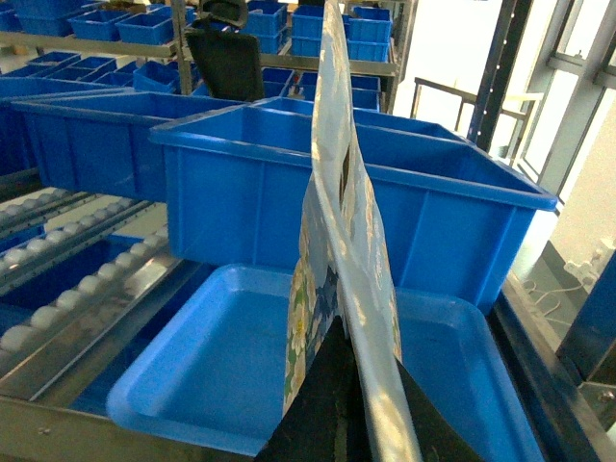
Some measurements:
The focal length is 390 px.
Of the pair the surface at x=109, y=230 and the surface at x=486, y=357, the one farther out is the surface at x=109, y=230.
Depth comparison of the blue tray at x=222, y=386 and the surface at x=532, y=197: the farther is the surface at x=532, y=197.
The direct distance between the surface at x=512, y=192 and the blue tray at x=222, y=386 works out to 35.4 cm.
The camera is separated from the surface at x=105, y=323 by 39.7 cm.
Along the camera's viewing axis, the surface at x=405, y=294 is 46.7 cm out.
